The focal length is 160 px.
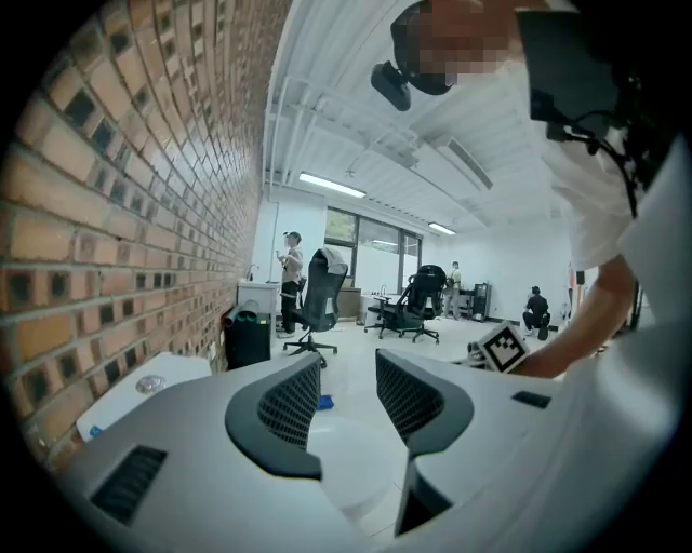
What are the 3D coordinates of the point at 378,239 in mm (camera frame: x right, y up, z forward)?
(859, 900, 4433)

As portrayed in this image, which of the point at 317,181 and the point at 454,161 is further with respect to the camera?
the point at 317,181

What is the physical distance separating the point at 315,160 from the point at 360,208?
1.824 metres

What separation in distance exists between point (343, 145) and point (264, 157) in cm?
117.5

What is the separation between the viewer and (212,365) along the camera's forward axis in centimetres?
78.8

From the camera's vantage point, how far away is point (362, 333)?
2808mm

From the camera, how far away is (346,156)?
7.688 ft

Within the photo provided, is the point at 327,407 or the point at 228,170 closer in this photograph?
the point at 228,170

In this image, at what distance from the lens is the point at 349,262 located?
4.004 m

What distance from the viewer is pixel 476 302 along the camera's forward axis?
3869mm

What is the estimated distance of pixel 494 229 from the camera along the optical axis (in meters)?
3.670

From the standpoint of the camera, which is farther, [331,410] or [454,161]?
[454,161]

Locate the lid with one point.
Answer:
(344,459)

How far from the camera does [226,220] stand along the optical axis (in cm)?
99.7

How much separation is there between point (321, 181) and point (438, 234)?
4.224 m

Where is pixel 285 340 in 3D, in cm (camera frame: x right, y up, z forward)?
(-86.5, -97.0, 209.5)

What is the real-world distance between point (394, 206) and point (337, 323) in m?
3.177

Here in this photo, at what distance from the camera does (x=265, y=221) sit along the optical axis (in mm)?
2928
